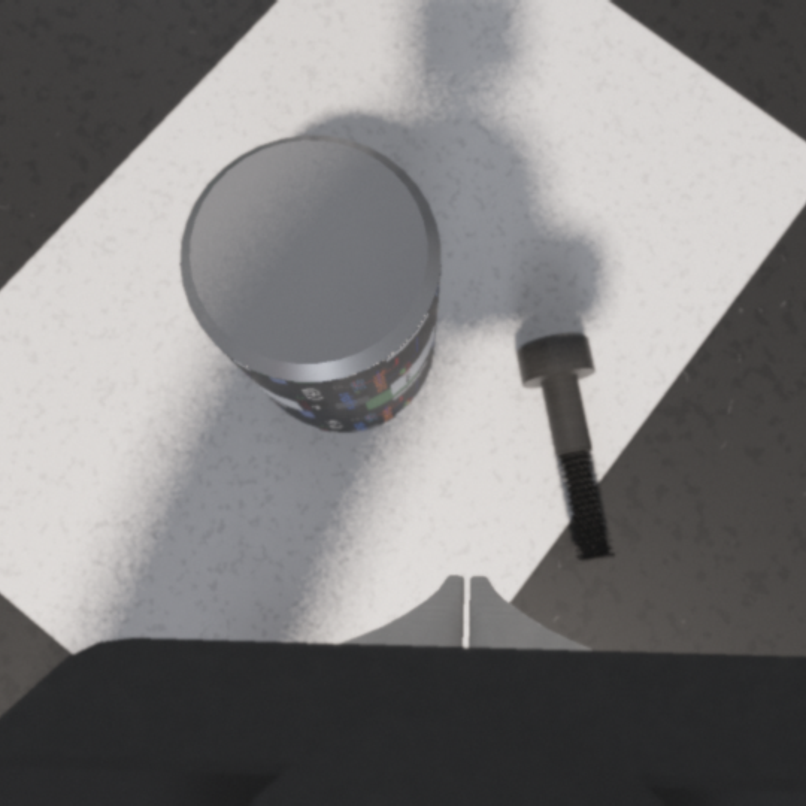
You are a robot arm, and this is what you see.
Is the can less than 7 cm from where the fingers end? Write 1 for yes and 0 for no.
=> 0
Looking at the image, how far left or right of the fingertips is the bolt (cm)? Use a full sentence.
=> To line the gripper up with the bolt, it needs to move 4 cm right.
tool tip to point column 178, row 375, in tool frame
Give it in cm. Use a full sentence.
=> The move that takes the tool tip to point column 178, row 375, in its own frame, is 12 cm left, 2 cm up and 17 cm forward.
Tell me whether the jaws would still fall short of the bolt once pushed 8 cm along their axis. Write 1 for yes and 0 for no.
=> 1
